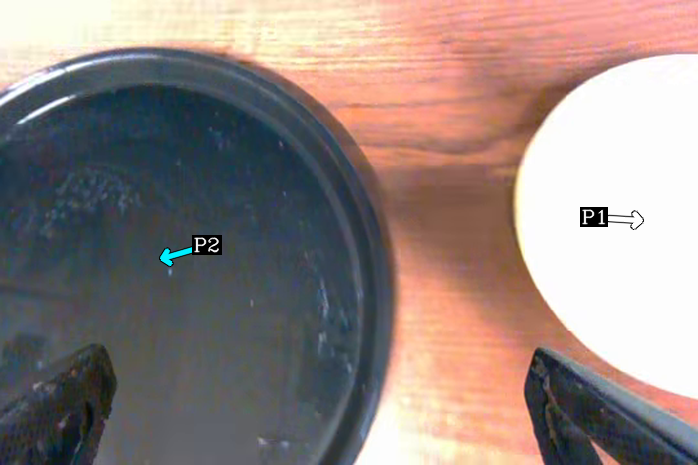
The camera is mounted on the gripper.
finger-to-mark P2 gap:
21.1 cm.
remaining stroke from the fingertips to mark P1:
15.8 cm.
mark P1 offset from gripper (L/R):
Right: 19.4 cm.
